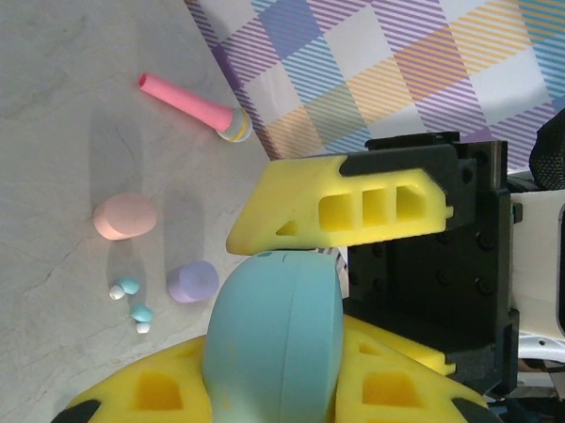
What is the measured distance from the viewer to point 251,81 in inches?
28.02

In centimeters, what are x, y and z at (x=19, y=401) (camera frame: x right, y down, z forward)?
(-17.9, 13.0, 24.1)

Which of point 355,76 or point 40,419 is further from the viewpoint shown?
point 355,76

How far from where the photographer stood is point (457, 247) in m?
0.133

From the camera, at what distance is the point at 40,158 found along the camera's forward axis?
0.313m

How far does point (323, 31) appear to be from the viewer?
2.094 ft

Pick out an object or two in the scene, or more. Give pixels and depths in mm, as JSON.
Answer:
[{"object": "pink case", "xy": [125, 217], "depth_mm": 335}, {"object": "light blue charging case", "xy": [271, 349], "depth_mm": 64}, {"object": "purple case", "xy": [193, 281], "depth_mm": 381}]

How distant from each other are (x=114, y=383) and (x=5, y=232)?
0.272 metres

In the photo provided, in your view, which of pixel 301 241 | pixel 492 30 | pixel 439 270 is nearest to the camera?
pixel 301 241

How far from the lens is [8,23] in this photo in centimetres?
33.1

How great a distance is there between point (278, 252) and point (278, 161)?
0.040m

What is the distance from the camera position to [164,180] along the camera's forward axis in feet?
1.412

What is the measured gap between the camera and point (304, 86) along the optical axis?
2.250 feet

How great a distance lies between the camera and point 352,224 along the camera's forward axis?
104 mm

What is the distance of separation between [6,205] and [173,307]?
178mm

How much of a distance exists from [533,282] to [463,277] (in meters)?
0.022

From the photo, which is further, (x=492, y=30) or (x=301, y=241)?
(x=492, y=30)

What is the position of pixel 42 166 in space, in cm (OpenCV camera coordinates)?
(-20.8, -3.9, 31.2)
